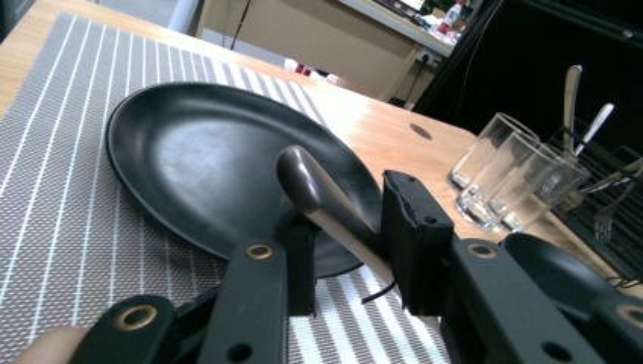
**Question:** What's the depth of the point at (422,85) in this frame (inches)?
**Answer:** 83.9 in

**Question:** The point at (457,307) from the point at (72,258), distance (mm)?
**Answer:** 173 mm

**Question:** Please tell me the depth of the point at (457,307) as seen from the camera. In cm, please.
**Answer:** 7.2 cm

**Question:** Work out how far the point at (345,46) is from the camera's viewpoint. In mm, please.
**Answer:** 1766 mm

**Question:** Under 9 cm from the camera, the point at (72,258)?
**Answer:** no

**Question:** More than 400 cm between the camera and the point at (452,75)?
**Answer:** no

